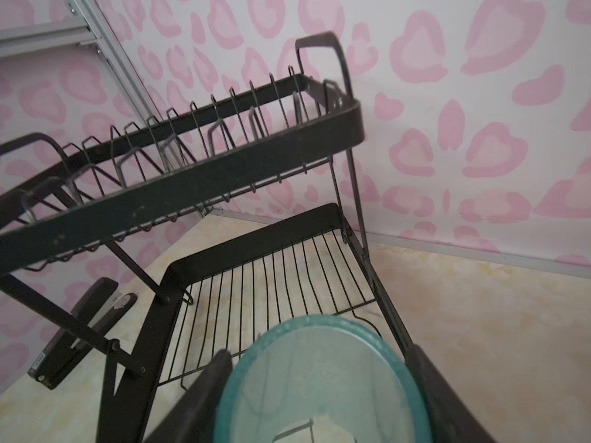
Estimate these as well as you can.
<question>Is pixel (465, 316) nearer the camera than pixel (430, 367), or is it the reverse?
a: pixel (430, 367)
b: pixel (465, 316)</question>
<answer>a: pixel (430, 367)</answer>
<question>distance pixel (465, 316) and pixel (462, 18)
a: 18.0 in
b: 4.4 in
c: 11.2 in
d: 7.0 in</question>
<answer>c: 11.2 in</answer>
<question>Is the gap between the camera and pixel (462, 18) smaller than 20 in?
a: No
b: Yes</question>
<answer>b: Yes</answer>
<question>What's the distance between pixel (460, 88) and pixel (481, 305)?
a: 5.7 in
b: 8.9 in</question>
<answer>b: 8.9 in</answer>
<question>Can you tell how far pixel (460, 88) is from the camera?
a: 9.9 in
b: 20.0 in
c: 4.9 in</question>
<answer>a: 9.9 in</answer>
